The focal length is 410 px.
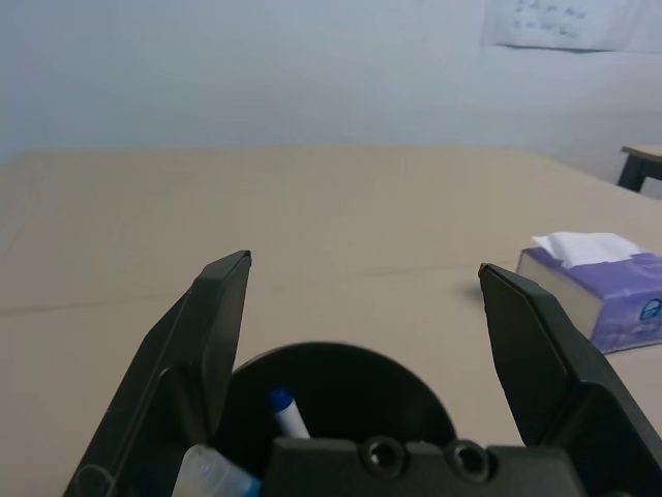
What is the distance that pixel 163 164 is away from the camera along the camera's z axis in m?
0.844

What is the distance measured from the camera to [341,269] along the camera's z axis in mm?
464

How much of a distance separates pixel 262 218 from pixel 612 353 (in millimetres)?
443

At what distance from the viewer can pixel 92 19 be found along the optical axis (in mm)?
832

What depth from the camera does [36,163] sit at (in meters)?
0.835

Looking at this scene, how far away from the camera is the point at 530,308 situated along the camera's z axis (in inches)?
3.76

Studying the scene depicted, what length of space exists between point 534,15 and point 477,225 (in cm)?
80.5

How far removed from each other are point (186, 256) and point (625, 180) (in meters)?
1.182

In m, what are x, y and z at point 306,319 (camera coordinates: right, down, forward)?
(-0.023, 0.065, 0.383)

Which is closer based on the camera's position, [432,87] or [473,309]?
[473,309]

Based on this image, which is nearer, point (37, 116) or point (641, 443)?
point (641, 443)

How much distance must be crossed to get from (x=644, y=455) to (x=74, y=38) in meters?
1.078

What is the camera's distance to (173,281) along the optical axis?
0.441 metres

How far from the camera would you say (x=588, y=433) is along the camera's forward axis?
0.256 feet

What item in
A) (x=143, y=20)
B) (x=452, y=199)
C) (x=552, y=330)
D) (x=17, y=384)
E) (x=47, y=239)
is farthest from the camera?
(x=143, y=20)

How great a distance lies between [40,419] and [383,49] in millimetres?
992

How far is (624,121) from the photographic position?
4.104ft

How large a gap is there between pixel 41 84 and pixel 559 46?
127.3cm

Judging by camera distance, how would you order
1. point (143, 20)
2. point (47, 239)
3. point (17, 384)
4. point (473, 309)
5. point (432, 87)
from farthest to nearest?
point (432, 87)
point (143, 20)
point (47, 239)
point (473, 309)
point (17, 384)

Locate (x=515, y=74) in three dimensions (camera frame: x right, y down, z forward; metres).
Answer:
(0.503, -0.480, 1.101)

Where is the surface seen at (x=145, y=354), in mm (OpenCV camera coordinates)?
(-36, 20, 78)

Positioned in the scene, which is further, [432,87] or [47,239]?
[432,87]

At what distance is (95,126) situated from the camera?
91.5 centimetres
